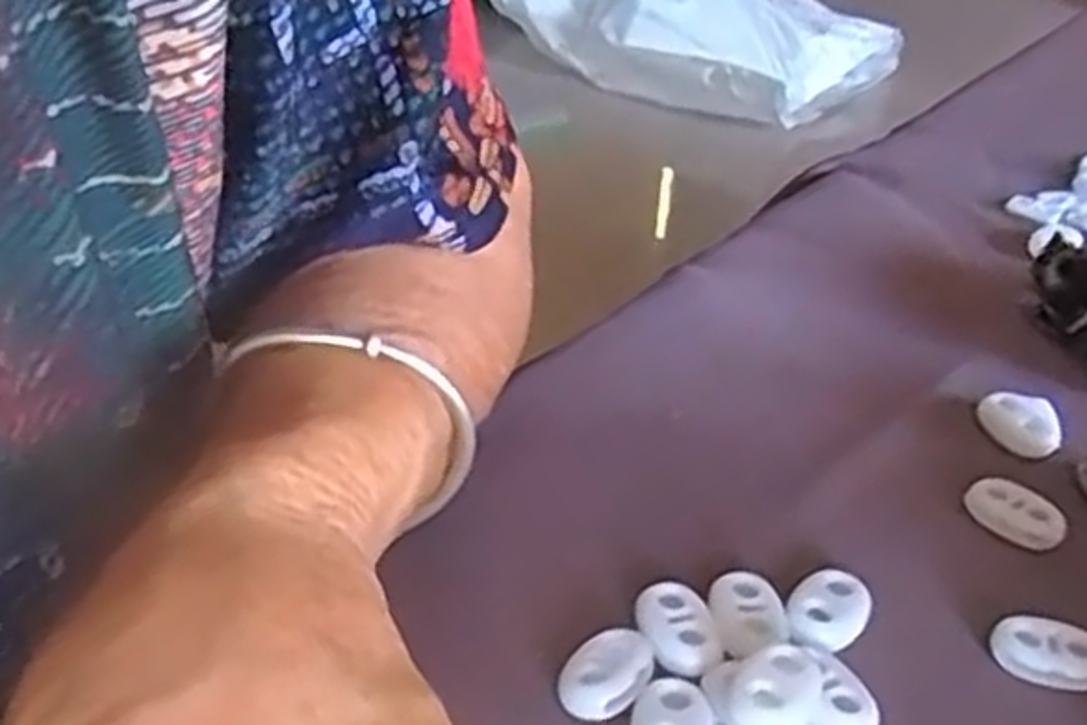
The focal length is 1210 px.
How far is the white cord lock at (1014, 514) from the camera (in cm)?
28.3
